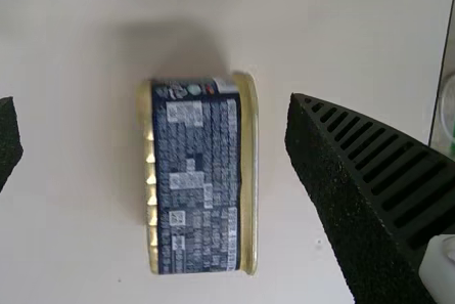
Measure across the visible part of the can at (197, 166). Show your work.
Real size ≈ 9.9 cm
Endpoints: (197, 79), (197, 271)
Apparent size = 271 - 79 = 192 px
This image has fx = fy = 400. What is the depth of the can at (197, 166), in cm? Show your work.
Distance = focal length × real size / apparent size = 400 × 9.9 / 192 = 20.6 cm
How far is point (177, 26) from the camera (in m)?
0.22
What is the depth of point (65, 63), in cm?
21.3
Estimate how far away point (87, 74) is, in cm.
21.6
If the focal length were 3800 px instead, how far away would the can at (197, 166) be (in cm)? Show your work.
Distance = focal length × real size / apparent size = 3800 × 9.9 / 192 = 195.9 cm
